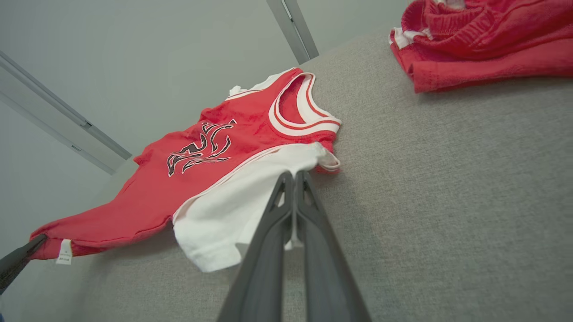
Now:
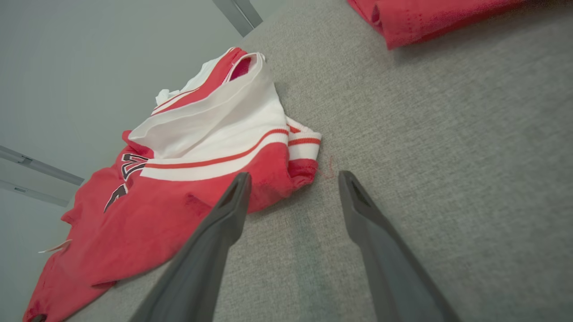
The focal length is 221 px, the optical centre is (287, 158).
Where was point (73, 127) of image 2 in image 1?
[136, 106]
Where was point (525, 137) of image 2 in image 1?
[488, 156]
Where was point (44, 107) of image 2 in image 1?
[119, 84]
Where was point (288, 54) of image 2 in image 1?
[343, 83]
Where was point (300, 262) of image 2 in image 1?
[332, 211]
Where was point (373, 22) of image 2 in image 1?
[409, 73]
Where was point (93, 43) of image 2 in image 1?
[176, 43]
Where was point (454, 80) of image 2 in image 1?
[453, 118]
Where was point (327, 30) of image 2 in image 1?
[375, 72]
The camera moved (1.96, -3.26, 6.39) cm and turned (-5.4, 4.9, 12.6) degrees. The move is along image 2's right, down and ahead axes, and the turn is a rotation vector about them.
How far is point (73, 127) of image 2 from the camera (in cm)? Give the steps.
Same point in image 1: (136, 106)
Lens distortion: too large to triangulate
Estimated depth: about 67.4 cm
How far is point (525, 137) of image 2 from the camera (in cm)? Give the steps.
Same point in image 1: (488, 156)
Lens distortion: too large to triangulate
Estimated depth: about 8.0 cm
